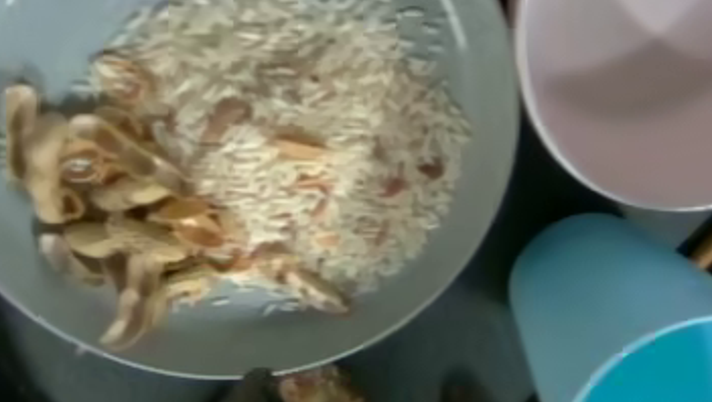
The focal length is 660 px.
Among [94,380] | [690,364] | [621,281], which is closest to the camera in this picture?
[621,281]

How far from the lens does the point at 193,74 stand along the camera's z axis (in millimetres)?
205

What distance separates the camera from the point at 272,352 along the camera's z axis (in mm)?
253

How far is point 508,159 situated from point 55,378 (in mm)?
195

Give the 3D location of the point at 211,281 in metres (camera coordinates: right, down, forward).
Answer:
(-0.052, 0.029, 0.239)

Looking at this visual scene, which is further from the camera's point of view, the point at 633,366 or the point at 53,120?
the point at 633,366

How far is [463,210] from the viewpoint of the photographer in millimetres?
238

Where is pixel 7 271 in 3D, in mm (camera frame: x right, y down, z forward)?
(-118, 24, 225)

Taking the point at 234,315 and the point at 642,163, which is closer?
the point at 642,163

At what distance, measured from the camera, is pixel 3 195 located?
224 millimetres

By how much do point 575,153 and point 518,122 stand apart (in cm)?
2.1

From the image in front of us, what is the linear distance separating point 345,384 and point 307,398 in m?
0.017

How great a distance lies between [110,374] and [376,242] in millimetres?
120

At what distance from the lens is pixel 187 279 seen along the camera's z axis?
0.751 ft

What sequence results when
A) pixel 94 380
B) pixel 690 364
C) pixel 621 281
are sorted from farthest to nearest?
pixel 94 380, pixel 690 364, pixel 621 281

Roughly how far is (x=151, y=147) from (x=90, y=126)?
0.022 meters

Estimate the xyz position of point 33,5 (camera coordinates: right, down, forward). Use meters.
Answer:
(-0.099, -0.060, 0.200)

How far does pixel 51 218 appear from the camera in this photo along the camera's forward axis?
0.730ft

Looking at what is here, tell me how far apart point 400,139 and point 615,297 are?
0.276 ft

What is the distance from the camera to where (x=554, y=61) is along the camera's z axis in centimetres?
22.4

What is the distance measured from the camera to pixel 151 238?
217 mm

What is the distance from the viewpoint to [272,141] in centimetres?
20.5

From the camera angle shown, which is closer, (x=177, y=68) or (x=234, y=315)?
(x=177, y=68)
